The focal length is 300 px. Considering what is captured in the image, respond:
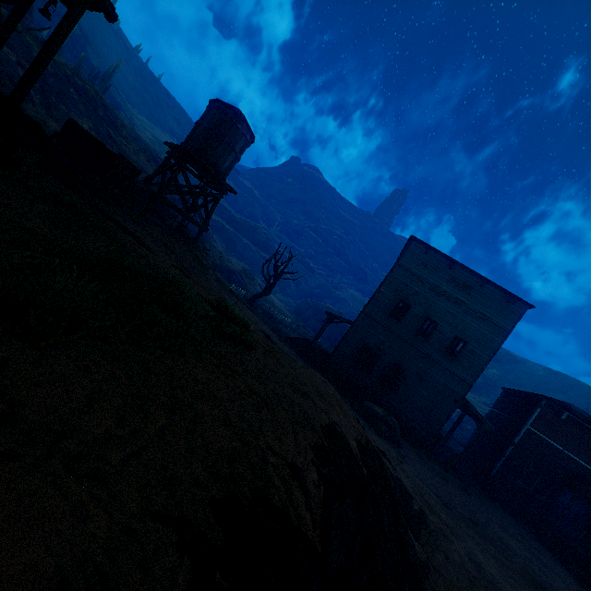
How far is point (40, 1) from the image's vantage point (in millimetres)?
38625

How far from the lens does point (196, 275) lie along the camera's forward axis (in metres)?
11.3

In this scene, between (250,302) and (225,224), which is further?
(225,224)

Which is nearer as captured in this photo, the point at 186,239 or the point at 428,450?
the point at 186,239

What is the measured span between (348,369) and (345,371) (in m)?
0.22

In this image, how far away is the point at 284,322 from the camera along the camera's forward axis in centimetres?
3325

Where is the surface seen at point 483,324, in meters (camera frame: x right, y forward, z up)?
(11.76, 18.50, -1.82)

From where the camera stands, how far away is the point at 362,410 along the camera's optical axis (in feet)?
52.3

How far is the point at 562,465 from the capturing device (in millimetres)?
17594

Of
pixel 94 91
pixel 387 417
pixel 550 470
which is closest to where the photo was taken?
pixel 387 417

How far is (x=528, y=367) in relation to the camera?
2547 inches

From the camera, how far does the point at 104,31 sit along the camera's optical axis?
60.0 meters

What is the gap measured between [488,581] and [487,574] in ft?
1.06

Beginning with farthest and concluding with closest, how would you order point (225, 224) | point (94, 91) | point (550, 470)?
point (225, 224) > point (94, 91) > point (550, 470)

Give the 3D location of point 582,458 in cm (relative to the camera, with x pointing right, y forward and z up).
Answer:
(1687, 1739, -959)

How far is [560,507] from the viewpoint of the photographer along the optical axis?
21.6 m

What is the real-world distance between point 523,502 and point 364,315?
47.5 ft

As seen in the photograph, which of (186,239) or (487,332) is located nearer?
(186,239)

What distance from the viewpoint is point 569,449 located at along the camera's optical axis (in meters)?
17.7

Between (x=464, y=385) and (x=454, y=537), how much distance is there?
11.0 metres

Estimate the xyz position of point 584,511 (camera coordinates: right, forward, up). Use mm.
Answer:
(21271, 21781, -15894)

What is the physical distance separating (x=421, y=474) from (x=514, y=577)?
14.1 feet

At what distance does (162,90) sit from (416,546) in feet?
320
